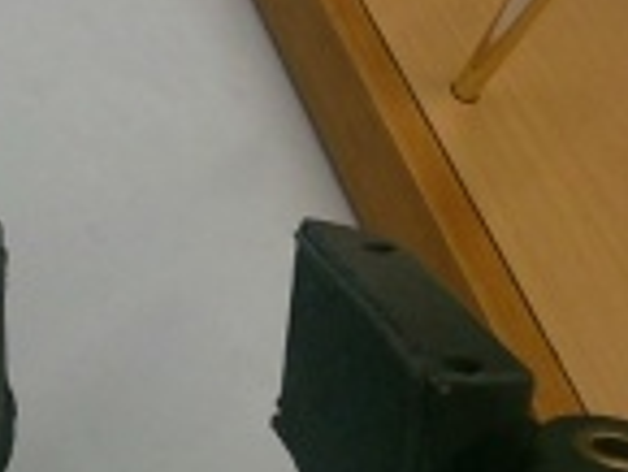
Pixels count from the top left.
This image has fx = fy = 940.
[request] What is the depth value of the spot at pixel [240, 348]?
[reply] 17.2 cm
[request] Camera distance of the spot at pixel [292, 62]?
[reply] 21.7 cm
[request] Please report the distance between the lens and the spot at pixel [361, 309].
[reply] 9.3 cm
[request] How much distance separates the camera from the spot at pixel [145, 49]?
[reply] 21.0 cm
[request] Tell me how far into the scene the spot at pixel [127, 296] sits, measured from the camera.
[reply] 17.0 cm
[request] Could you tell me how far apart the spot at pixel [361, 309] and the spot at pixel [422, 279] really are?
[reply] 0.9 cm
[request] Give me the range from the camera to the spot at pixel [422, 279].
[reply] 9.9 cm
